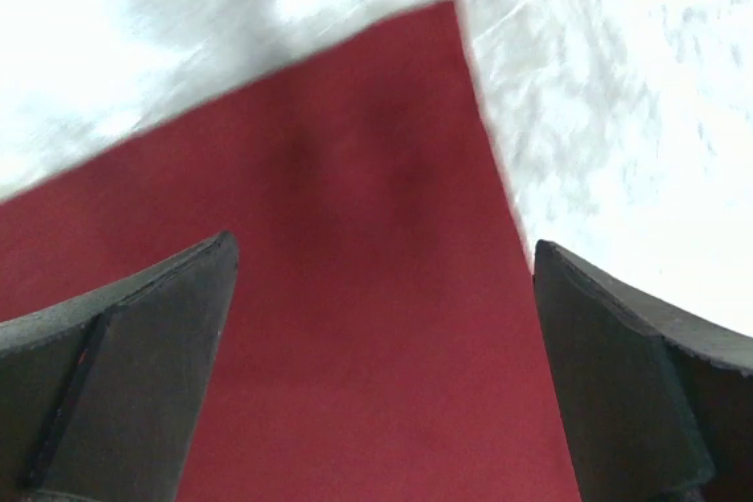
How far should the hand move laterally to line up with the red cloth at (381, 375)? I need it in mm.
Left: 7 millimeters.
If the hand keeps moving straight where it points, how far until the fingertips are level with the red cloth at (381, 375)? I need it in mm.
22 millimeters.
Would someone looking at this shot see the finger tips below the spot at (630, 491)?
No.
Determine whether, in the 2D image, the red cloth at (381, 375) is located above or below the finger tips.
Below.
